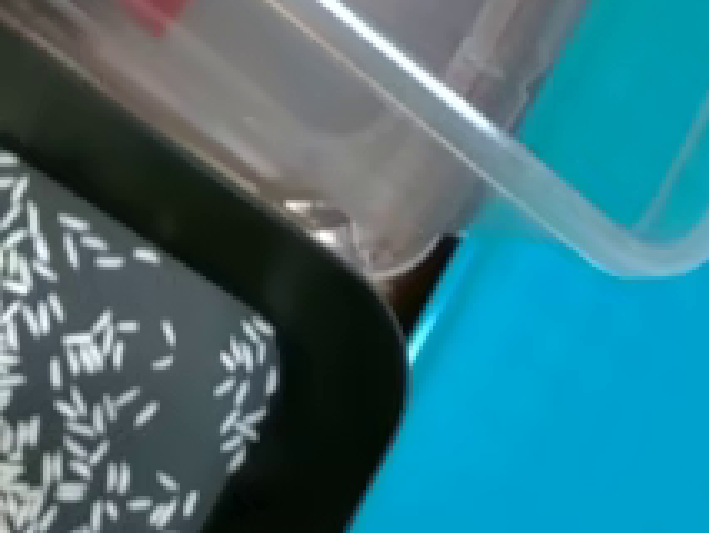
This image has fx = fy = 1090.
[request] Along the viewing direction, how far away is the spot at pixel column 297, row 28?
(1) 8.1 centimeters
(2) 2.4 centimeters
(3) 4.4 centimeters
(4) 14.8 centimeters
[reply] 4
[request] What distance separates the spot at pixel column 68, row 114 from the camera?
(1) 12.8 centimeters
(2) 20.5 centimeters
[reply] 2
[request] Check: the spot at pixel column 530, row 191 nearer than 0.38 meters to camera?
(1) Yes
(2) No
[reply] 1
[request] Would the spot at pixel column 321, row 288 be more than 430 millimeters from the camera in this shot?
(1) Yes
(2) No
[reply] 2
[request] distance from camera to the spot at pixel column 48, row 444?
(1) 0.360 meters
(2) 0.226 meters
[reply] 2
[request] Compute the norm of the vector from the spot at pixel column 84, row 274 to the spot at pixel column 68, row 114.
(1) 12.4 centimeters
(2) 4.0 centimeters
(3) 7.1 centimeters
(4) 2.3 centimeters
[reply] 2
